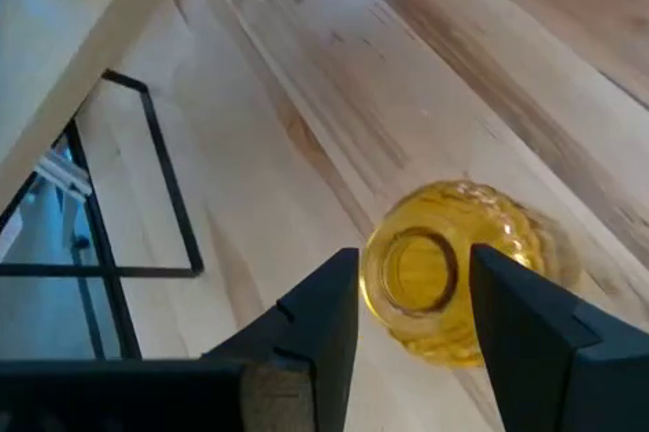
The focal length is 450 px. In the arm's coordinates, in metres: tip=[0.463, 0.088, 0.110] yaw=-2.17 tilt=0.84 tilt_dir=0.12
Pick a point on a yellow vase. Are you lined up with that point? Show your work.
Yellow vase: pixel (456, 214)
Going straight down, the gripper lands at: (446, 268)
Offset right in the image: about 0.001 m
Offset up in the image: about 0.016 m
Image right, in the arm's axes = (cos(yaw), sin(yaw)) = (cos(-2.17), sin(-2.17)) = (-0.564, -0.826)
Image up, in the arm's axes = (-sin(yaw), cos(yaw)) = (0.826, -0.564)
Move = offset right * image right + offset up * image up = 0.001 * (-0.564, -0.826) + 0.016 * (0.826, -0.564) = (0.013, -0.010) m
Goal = tip + move = (0.463, 0.088) + (0.013, -0.010) = (0.476, 0.078) m
Distance to move = sqrt(0.013^2 + (-0.010)^2) = 0.016 m
Lined up (within 0.02 m)? 0.016 < 0.02, so yes
